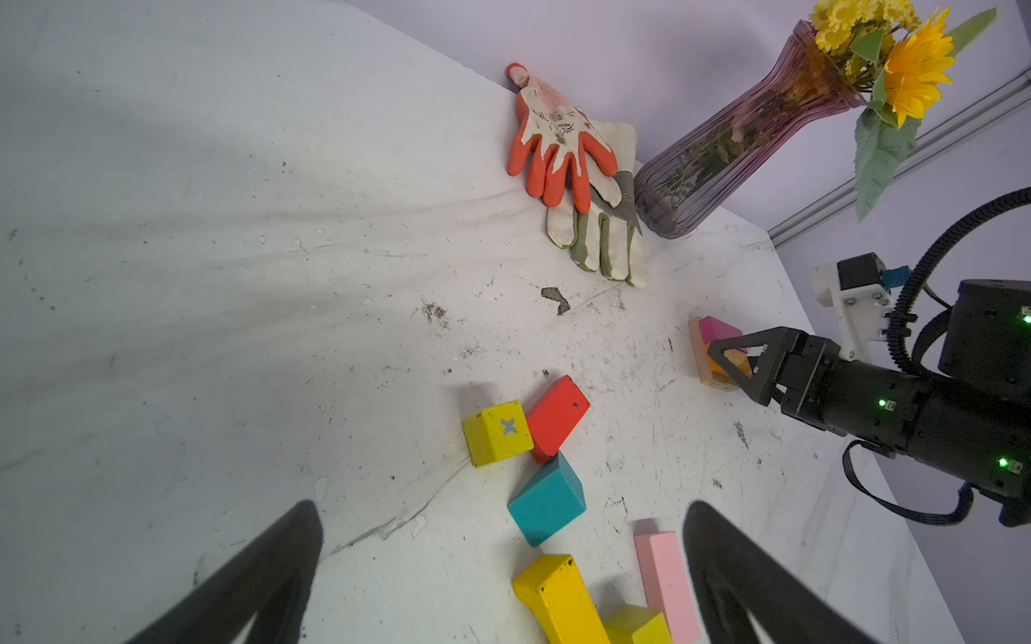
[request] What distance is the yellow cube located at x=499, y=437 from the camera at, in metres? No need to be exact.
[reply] Close to 0.22 m.
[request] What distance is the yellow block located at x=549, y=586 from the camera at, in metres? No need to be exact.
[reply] Close to 0.19 m.
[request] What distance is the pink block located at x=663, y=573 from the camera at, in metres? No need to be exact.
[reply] Close to 0.25 m.
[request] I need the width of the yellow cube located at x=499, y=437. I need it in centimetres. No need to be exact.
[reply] Around 4 cm across.
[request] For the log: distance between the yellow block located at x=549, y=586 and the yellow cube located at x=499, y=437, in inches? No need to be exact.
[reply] It's about 3 in.
